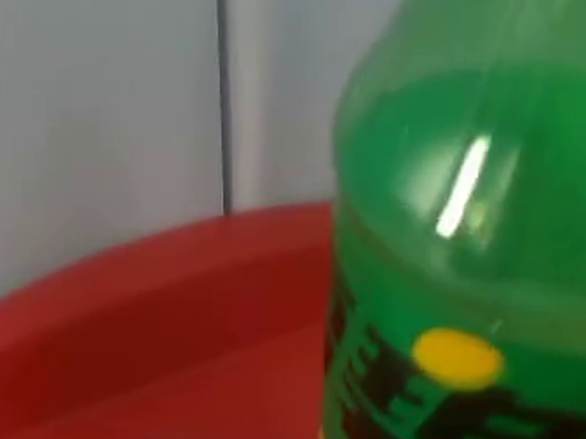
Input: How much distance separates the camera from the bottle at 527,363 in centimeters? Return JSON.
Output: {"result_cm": 13.4}
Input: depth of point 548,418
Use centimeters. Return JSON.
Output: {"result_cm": 13.8}
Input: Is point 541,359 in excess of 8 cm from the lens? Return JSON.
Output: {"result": true}
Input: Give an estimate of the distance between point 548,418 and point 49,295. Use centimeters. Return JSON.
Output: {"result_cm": 20.9}
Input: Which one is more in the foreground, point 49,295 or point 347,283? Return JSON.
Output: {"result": "point 347,283"}
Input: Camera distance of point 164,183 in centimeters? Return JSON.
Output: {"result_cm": 32.4}
